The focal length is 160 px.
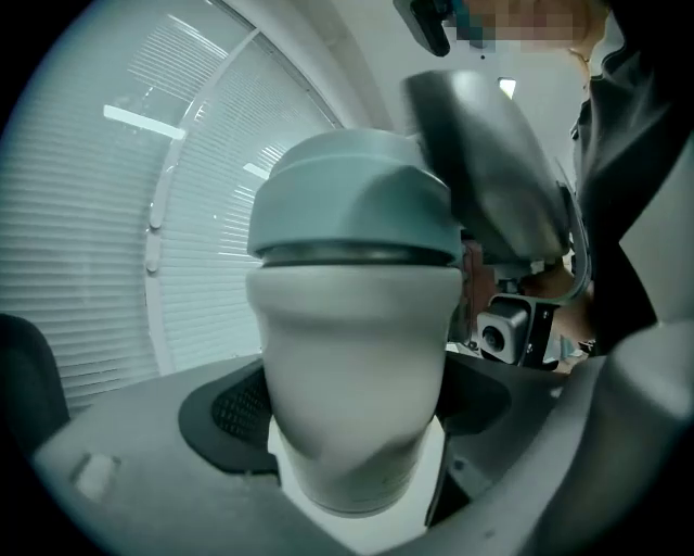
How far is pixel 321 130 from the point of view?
0.90 metres

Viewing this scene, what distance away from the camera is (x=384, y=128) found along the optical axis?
2.02 m
